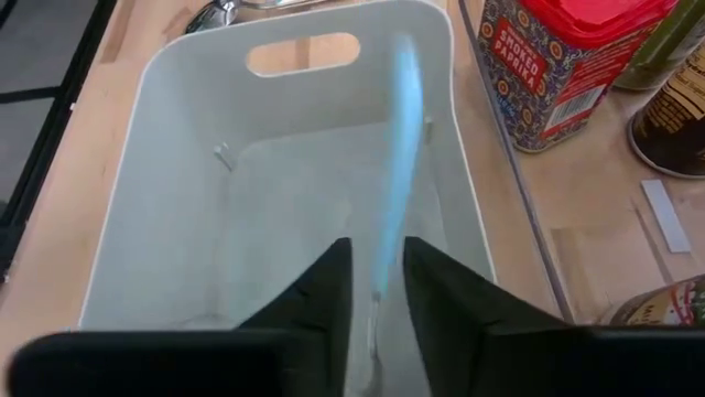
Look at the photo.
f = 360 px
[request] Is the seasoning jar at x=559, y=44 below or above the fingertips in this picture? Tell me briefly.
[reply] In the picture, the seasoning jar at x=559, y=44 is above the fingertips.
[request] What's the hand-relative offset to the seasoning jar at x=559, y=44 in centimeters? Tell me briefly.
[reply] Travel 7.7 centimeters right, 6.3 centimeters up and 6.7 centimeters forward.
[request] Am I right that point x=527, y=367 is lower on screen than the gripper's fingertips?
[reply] Yes.
